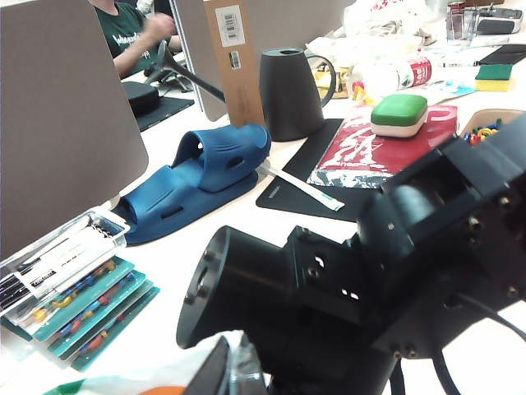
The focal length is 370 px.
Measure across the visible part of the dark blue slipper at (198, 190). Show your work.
Actual size ≈ 12.7 cm
Endpoints: (177, 151), (211, 212)
Apparent size = √((211 − 177)² + (212 − 151)²) = 70 px
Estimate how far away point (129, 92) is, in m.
1.095
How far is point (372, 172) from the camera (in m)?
0.639
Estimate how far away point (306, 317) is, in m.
0.167
